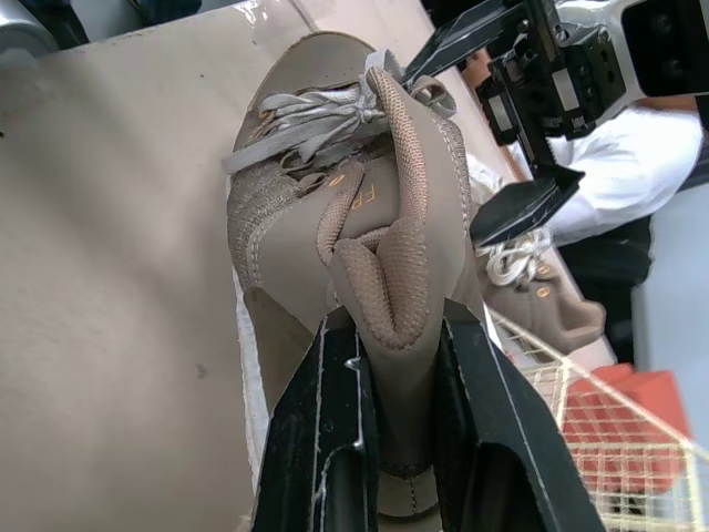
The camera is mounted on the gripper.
Estimate the real-world distance between the spot at (397, 26) and the spot at (406, 108). Roughly is fine.

Around 47 centimetres

Guess how far the spot at (170, 328) is from the lens. Roughly is fine.

Around 22 centimetres

what is distance of the spot at (397, 26) to the camera
Roughly is fine.

Around 51 centimetres

